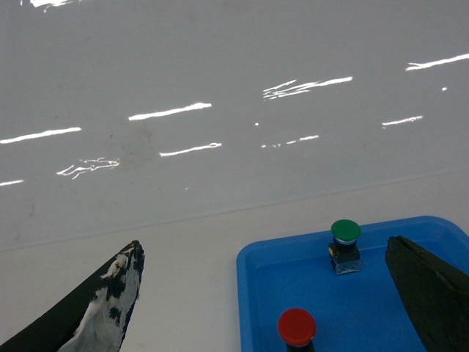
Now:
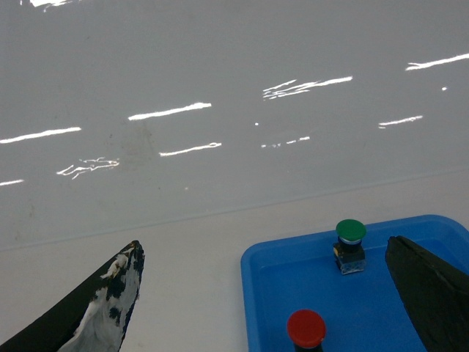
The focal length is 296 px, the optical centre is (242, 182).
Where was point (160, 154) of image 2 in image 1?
[161, 154]
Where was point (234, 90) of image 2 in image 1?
[232, 91]
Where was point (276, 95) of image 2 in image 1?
[276, 95]
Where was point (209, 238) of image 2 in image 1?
[207, 238]
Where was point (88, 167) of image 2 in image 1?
[88, 167]
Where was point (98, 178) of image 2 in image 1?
[98, 178]
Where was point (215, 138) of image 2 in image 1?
[215, 139]
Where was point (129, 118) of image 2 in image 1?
[129, 118]
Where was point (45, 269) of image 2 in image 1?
[45, 267]
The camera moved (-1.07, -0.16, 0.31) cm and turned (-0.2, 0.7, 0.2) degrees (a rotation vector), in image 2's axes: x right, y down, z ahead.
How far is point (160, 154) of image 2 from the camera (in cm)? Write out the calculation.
Same point in image 1: (161, 154)
Lens distortion: small
Without the rotation = (161, 154) rotated by (0.2, -0.7, -0.2) degrees = (157, 153)
Shift in x = 157 - 160 = -3 px, too small to triangulate
Depth ≈ 58.2 cm
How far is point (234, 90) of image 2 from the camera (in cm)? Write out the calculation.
Same point in image 1: (232, 91)
Lens distortion: small
Without the rotation = (232, 91) rotated by (0.2, -0.7, -0.2) degrees = (228, 90)
Shift in x = 228 - 234 = -6 px, too small to triangulate
Depth ≈ 55.3 cm
